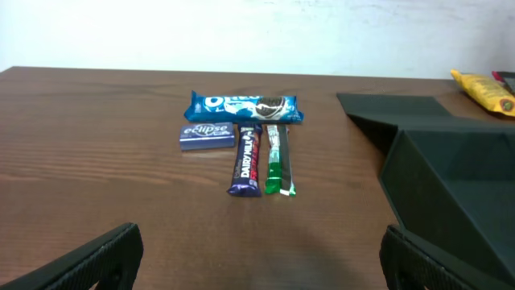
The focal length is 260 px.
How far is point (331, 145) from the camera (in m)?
0.403
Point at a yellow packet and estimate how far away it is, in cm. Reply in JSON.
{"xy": [487, 92], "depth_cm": 49.2}
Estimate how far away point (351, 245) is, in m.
0.270
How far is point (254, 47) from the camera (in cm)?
60.4
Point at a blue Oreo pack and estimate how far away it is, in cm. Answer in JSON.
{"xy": [236, 109], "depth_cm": 41.1}
